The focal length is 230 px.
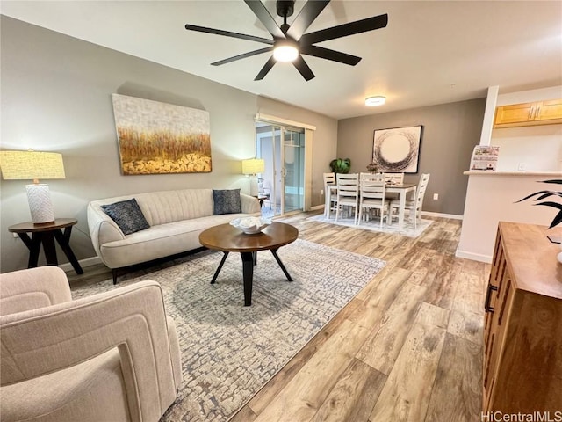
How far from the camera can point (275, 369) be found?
1.30 metres

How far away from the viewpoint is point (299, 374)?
1279 mm

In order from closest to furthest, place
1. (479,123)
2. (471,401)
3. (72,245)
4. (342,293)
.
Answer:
(471,401)
(342,293)
(72,245)
(479,123)

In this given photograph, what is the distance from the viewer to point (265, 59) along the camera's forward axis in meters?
2.88

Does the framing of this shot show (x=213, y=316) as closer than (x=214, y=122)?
Yes

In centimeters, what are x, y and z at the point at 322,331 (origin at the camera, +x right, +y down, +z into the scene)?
(29, 85, 161)

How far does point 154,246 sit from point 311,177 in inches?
168

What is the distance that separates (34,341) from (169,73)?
3528 mm

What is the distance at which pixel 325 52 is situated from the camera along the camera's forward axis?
2.05m

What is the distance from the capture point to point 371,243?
11.1 feet

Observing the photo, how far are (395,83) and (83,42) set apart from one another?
4.16 m

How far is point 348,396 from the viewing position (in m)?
1.15

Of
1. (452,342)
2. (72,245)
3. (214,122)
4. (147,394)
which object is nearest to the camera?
(147,394)

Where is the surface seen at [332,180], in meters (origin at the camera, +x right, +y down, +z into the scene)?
(1.20, -0.71, 5.34)

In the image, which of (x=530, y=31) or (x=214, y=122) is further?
(x=214, y=122)

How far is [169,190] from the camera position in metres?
3.32

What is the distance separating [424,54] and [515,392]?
330 cm

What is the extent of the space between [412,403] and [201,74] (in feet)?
13.6

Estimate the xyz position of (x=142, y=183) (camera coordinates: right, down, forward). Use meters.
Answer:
(-1.86, -0.37, 3.07)

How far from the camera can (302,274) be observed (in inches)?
95.7

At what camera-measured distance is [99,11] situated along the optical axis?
201 centimetres

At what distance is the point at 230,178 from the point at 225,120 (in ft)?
3.21
